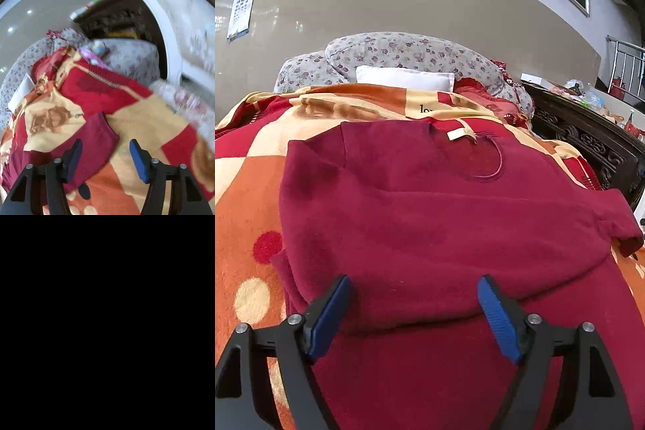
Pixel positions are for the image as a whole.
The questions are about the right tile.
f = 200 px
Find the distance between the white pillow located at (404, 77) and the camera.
68.0 cm
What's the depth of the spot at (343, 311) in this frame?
9.0 cm
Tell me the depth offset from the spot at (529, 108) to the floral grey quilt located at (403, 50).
-28.6 cm
